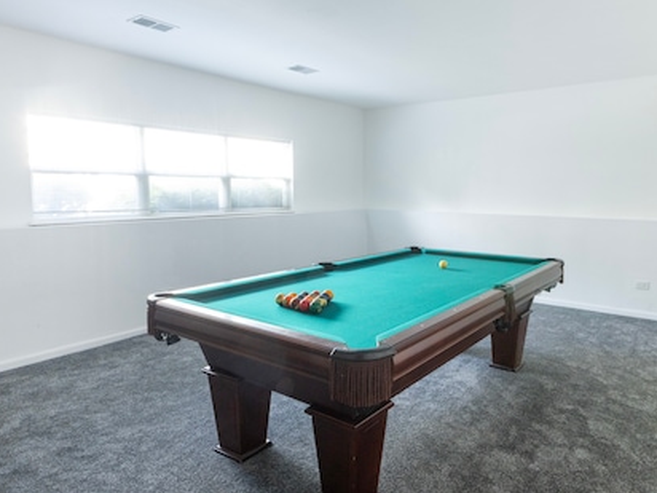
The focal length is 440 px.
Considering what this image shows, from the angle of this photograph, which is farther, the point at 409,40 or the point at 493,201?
the point at 493,201

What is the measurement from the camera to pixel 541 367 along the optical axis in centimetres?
306

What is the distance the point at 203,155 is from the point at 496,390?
11.6 ft

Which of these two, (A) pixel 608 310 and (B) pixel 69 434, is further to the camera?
(A) pixel 608 310

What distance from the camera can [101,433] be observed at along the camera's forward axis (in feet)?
8.43

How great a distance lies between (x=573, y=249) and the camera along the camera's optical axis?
4.44 m

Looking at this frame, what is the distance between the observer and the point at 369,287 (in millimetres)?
2575

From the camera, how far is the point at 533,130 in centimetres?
469

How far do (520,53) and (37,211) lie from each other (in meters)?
4.09

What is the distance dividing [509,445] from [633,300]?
117 inches

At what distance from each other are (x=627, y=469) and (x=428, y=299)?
3.91ft

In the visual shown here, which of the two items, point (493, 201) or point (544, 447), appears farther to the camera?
point (493, 201)

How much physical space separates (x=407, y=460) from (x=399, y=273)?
1.20 meters

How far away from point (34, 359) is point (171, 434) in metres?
1.77

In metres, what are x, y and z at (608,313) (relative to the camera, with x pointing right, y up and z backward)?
(2.94, -0.70, -4.25)

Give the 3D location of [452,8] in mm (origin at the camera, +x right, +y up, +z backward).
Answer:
(795, 1513, -2613)

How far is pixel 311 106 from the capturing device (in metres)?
5.57

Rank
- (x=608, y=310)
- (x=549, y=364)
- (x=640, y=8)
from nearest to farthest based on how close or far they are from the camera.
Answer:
1. (x=640, y=8)
2. (x=549, y=364)
3. (x=608, y=310)

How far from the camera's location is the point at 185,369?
339 cm

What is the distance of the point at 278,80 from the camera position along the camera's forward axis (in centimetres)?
466

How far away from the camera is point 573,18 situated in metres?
2.65

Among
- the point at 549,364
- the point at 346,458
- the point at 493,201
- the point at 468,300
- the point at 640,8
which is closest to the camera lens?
the point at 346,458

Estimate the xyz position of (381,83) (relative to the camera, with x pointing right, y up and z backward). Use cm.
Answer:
(61, 179, -465)
